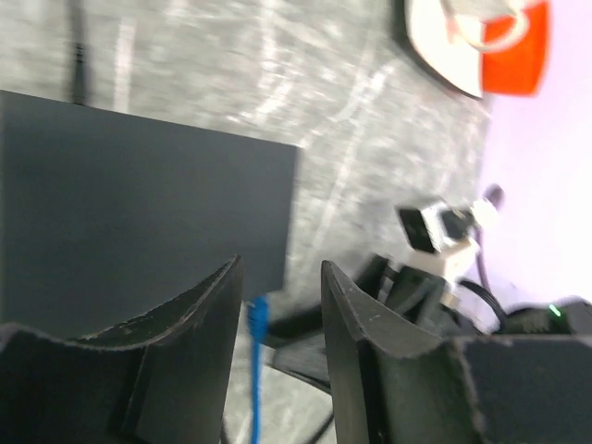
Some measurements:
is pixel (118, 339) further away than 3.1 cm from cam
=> Yes
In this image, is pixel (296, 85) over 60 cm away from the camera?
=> No
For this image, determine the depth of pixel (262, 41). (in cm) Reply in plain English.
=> 23.3 cm from the camera.
